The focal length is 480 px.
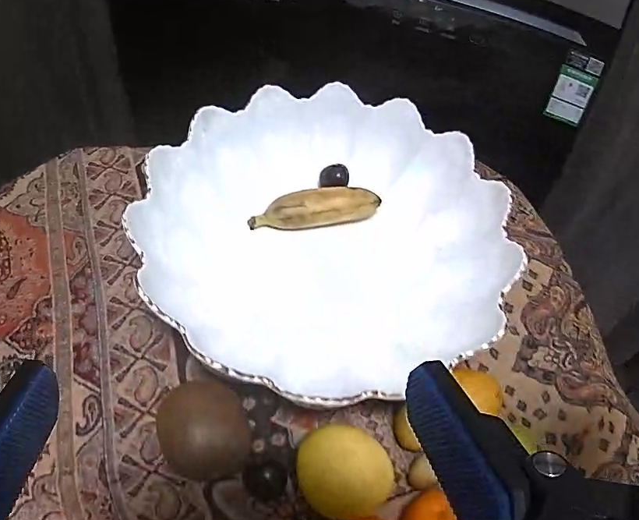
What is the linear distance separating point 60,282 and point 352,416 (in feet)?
0.820

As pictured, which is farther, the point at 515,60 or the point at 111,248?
the point at 515,60

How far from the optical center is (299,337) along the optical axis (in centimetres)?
34.0

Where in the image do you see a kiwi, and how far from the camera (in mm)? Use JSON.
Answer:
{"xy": [203, 428], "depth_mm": 254}

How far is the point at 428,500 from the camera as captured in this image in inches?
10.16

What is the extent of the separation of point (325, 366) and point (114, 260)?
190 mm

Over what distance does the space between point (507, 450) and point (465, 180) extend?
33.2 centimetres

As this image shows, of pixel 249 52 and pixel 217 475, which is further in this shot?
pixel 249 52

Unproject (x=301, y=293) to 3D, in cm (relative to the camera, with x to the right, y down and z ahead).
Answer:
(-1.4, 2.5, 36.3)

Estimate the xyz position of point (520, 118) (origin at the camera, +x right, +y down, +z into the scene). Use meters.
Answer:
(0.231, -0.152, 0.491)

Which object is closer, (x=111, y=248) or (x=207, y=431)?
(x=207, y=431)

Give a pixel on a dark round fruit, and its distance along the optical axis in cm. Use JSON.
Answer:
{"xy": [334, 175], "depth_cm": 40.4}

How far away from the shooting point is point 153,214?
334mm

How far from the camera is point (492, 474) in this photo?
0.076m

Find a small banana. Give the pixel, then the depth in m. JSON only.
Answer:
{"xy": [315, 208], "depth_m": 0.378}

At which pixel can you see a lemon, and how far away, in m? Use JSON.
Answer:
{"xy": [345, 472], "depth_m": 0.247}

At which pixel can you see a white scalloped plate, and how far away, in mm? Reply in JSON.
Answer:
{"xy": [315, 320], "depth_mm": 350}

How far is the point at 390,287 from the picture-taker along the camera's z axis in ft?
1.222

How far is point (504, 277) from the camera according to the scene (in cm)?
32.4

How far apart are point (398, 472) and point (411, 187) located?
23.8cm

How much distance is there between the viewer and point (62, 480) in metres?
0.257

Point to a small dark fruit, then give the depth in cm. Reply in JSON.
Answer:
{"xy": [265, 479], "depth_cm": 26.4}

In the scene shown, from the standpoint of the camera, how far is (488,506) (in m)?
0.073
